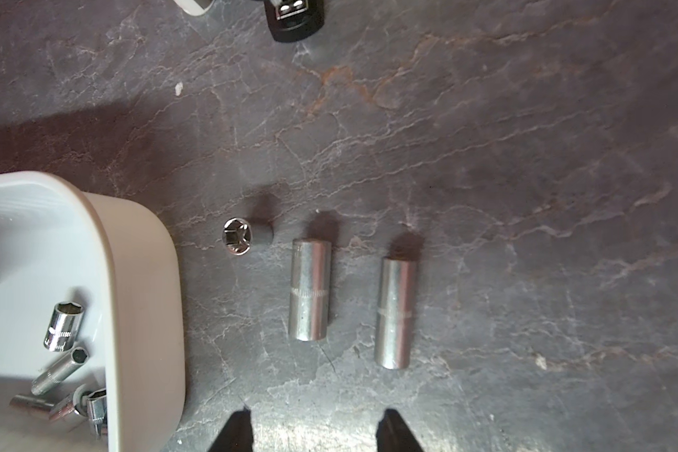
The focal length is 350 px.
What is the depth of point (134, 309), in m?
0.164
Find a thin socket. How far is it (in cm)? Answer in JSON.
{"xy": [310, 252], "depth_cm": 17.2}
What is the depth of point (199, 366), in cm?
21.4
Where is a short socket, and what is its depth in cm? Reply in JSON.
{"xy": [66, 320], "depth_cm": 22.9}
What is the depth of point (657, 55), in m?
0.143
